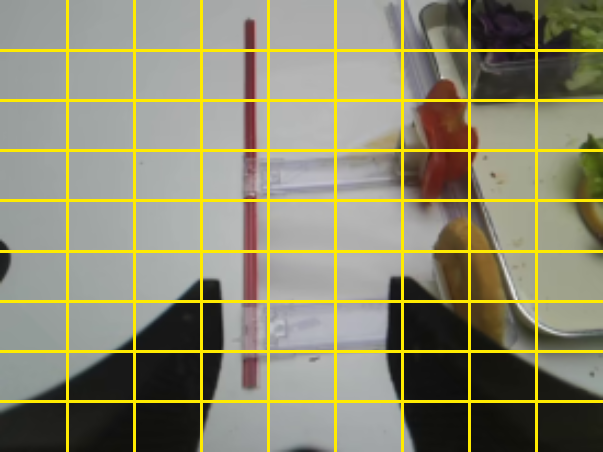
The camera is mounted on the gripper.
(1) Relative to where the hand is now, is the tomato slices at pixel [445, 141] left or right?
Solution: Easy: right.
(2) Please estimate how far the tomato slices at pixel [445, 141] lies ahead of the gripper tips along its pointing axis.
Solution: The tomato slices at pixel [445, 141] is 9.9 in ahead.
